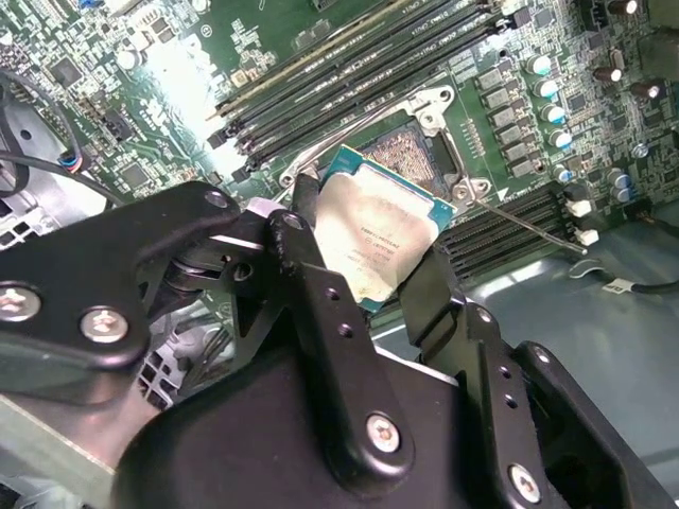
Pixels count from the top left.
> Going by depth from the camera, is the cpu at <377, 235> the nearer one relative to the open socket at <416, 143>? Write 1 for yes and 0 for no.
1
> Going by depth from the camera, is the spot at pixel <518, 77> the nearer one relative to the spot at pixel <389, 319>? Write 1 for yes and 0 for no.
1
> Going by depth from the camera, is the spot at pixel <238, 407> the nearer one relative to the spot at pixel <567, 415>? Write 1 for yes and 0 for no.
1
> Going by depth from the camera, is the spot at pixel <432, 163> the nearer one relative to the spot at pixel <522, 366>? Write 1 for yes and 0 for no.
0
